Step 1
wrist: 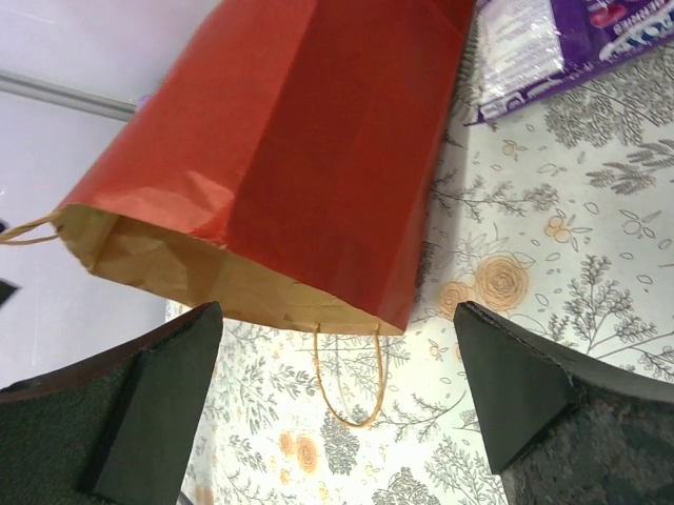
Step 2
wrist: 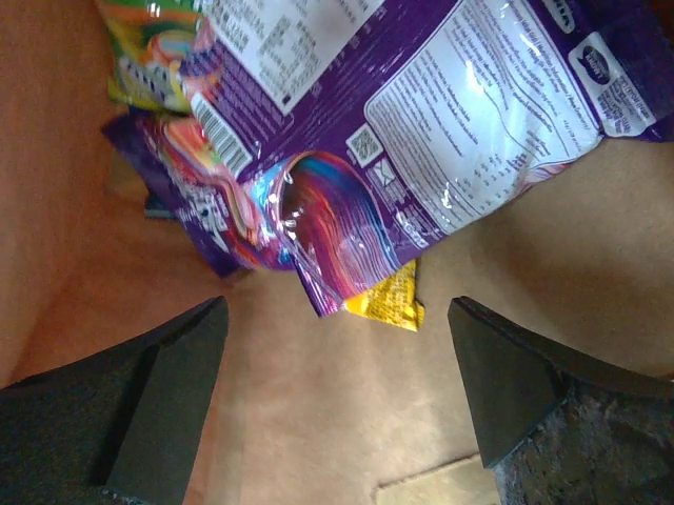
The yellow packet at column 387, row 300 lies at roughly 19.9cm from the camera.
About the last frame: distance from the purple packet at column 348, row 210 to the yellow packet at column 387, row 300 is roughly 4.9cm
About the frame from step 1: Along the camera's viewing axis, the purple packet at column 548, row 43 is 24.2cm out.
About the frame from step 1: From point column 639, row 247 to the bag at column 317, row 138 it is 18.6cm.
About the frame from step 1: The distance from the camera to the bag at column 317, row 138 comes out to 22.6cm.
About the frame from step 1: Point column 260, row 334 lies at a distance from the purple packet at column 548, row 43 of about 43.3cm.
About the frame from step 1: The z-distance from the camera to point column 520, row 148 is 27.9cm.
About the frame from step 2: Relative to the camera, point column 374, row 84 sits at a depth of 15.2cm.
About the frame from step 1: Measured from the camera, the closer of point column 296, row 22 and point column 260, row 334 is point column 296, row 22.
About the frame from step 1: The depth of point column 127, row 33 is 57.8cm.
